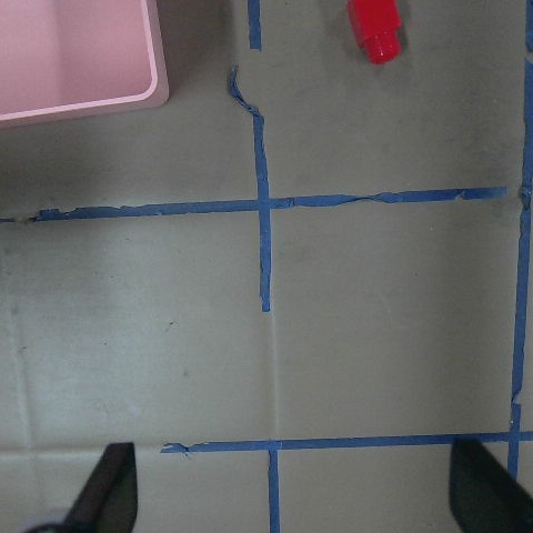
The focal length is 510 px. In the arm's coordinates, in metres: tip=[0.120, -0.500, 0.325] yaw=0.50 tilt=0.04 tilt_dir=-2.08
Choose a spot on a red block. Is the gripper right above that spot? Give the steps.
Red block: pixel (374, 27)
Going straight down, the gripper lands at: (278, 288)
Offset right in the picture ~ 0.080 m
Offset up in the picture ~ 0.220 m
Picture right, in the arm's axes = (cos(yaw), sin(yaw)) = (cos(0.50), sin(0.50)) = (0.878, 0.479)
Picture up, in the arm's axes = (-sin(yaw), cos(yaw)) = (-0.479, 0.878)
Move = offset right * picture right + offset up * picture up = 0.080 * (0.878, 0.479) + 0.220 * (-0.479, 0.878) = (-0.035, 0.231) m
New position = tip + move = (0.120, -0.500) + (-0.035, 0.231) = (0.085, -0.269) m
Distance to move = sqrt((-0.035)**2 + 0.231**2) = 0.234 m
Lined up (within 0.02 m)? 0.234 >= 0.02, so no
